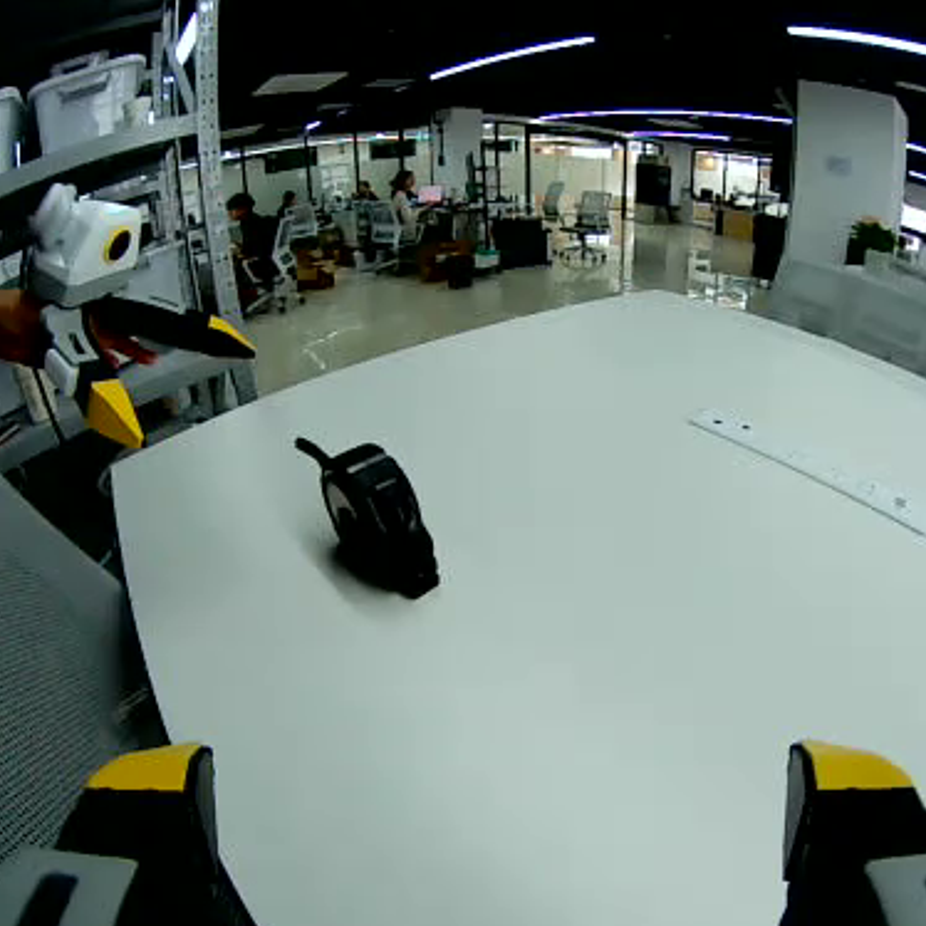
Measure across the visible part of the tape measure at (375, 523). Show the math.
True span: about 10.7 cm
Opposite edges: (349, 452), (402, 596)
Apparent span = sqrt((402 - 349)^2 + (596 - 452)^2) = 153 px
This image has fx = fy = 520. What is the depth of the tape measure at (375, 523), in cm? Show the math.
Distance = focal length * true span / apparent span = 520 * 10.7 / 153 = 36.4 cm
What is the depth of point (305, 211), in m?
4.599
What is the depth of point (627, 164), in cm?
510.0
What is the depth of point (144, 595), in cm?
35.2
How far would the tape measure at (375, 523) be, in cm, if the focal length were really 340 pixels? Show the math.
Distance = focal length * true span / apparent span = 340 * 10.7 / 153 = 23.8 cm
